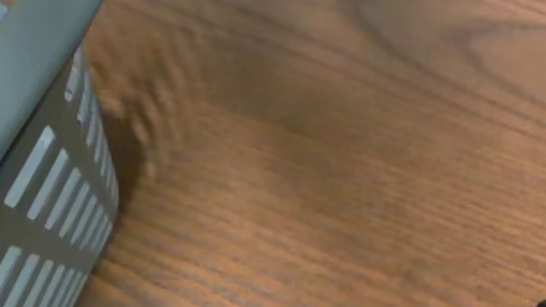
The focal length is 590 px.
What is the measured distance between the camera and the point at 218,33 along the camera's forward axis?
43.1 cm

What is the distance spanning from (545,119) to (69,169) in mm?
338

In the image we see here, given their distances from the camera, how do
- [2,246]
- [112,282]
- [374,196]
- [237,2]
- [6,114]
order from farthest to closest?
[237,2] → [374,196] → [112,282] → [2,246] → [6,114]

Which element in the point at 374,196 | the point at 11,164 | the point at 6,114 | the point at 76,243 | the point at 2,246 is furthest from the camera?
the point at 374,196

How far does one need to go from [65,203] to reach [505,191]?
29.5cm

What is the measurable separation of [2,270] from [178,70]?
24.4cm

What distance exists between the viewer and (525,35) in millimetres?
448

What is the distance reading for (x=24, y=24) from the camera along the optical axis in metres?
0.14

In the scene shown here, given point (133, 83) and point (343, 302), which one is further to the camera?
point (133, 83)

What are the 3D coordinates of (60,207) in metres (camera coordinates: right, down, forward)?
(-0.090, 0.023, 0.242)

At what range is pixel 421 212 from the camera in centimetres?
39.9

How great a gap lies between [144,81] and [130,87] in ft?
0.04

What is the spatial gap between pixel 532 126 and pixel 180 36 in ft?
0.86

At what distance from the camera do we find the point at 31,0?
137mm

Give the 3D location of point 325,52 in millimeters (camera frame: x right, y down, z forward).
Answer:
(38, -75, 432)

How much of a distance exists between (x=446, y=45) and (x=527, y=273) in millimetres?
170

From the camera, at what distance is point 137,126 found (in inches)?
15.92

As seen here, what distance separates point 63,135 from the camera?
0.21 metres

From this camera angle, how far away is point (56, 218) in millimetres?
244

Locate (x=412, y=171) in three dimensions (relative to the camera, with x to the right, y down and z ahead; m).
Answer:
(0.095, 0.012, 0.407)

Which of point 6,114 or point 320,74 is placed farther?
point 320,74

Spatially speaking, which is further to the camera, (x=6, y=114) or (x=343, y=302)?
(x=343, y=302)

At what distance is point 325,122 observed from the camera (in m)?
0.41
